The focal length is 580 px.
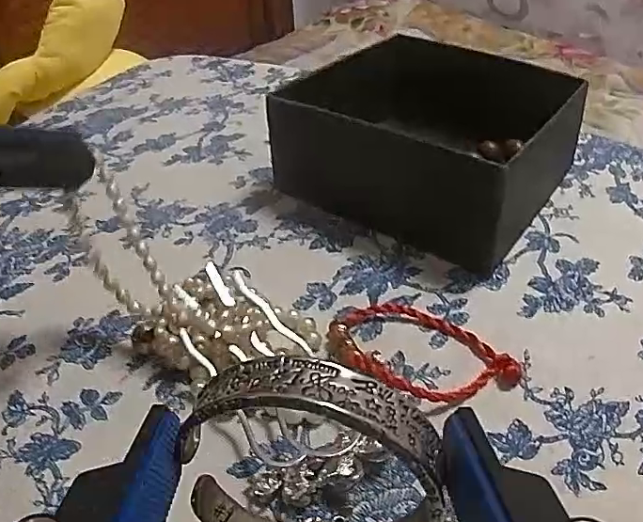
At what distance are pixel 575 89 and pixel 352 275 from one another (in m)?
0.17

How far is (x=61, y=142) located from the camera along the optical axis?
0.18m

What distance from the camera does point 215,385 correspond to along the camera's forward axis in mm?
117

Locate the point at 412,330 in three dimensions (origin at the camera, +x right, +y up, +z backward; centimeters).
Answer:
(3.7, -2.8, -23.1)

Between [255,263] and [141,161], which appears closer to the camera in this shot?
[255,263]

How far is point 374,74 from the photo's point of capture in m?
0.35

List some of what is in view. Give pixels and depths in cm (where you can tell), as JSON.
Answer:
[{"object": "strand", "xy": [137, 254]}, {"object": "red cord bracelet", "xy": [427, 347]}, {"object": "silver cuff bangle", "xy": [325, 451]}, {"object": "black open box", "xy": [427, 150], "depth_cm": 23.5}]

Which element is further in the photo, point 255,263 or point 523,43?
point 523,43

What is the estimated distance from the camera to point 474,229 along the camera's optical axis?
0.24 m

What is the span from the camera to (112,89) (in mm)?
469

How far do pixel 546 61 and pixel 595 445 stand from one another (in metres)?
1.24

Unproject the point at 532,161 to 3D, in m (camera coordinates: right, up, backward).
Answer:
(0.093, 0.044, -0.242)

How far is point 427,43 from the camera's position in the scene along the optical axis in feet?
1.13

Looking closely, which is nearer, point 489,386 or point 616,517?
point 616,517

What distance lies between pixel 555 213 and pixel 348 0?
7.284 ft

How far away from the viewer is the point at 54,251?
0.936 feet

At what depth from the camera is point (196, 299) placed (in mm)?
226

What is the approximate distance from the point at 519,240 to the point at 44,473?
23.3 centimetres
